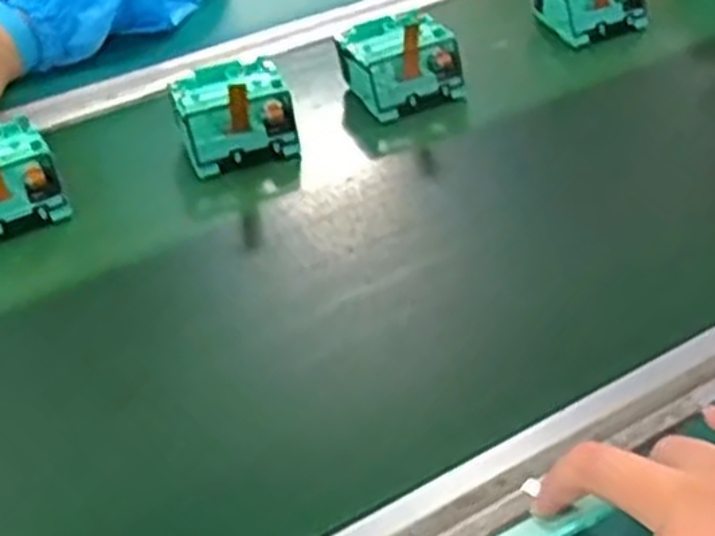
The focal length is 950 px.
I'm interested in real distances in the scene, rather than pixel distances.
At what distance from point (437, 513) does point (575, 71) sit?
17.40 inches

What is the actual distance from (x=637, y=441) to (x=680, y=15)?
0.615 m

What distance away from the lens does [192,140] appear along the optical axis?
2.073 ft

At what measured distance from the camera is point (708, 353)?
0.480 m

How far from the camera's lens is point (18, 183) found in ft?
1.947

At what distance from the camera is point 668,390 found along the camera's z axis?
46.0 cm

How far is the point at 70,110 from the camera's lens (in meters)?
0.700

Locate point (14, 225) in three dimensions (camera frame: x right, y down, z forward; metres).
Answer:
(-0.214, -0.027, 0.594)

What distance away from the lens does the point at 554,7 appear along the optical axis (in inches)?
29.27

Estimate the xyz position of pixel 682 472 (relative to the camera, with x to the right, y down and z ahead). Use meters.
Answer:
(0.111, 0.069, 0.325)

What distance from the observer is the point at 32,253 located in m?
0.586

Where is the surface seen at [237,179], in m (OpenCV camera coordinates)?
(-0.080, -0.059, 0.631)

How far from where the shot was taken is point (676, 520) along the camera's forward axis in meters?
0.305

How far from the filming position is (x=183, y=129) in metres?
0.645
